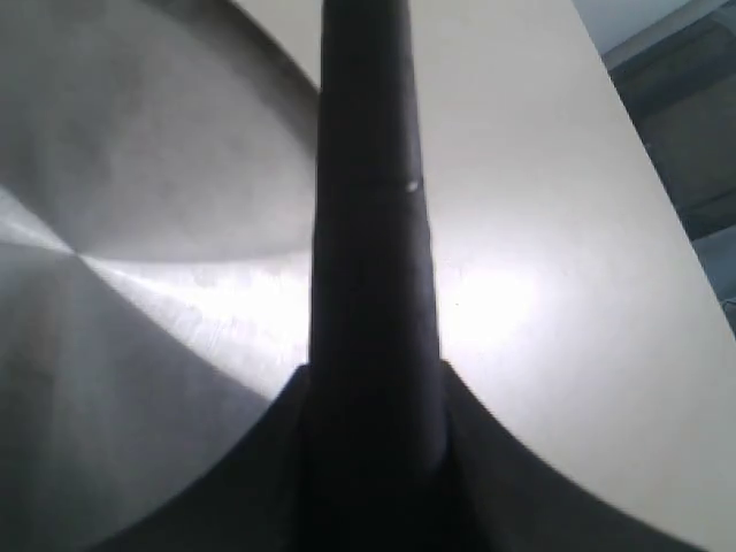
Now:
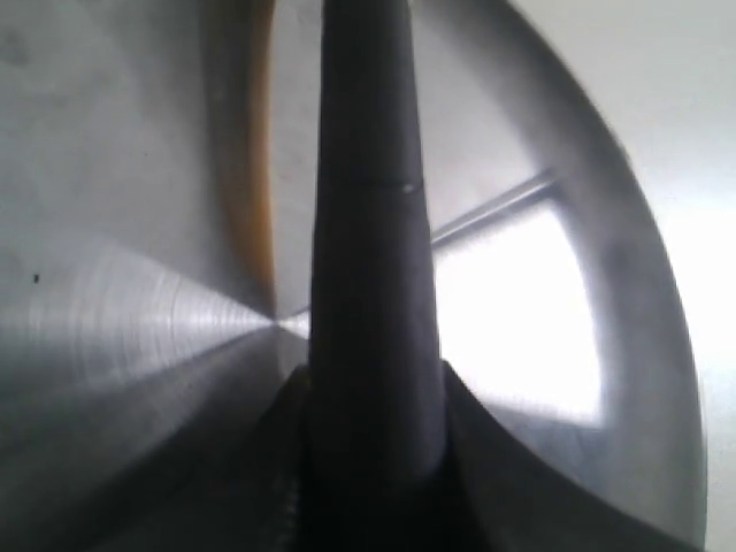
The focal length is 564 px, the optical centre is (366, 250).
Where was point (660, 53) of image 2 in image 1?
hidden
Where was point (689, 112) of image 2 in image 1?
hidden
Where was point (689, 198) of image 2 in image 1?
hidden
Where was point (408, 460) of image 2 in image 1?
on the gripper
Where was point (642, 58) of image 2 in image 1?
hidden
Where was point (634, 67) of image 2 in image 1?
hidden
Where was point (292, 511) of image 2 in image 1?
on the gripper
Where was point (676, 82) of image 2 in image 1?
hidden
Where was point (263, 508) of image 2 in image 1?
on the gripper
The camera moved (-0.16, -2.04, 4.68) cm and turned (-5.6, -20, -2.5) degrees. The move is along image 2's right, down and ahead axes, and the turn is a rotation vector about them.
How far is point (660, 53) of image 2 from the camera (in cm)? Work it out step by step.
Same point in image 1: hidden, so can't triangulate
Depth by eye ≈ 24.4 cm
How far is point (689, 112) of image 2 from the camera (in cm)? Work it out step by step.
Same point in image 1: hidden, so can't triangulate
Depth by eye ≈ 24.1 cm
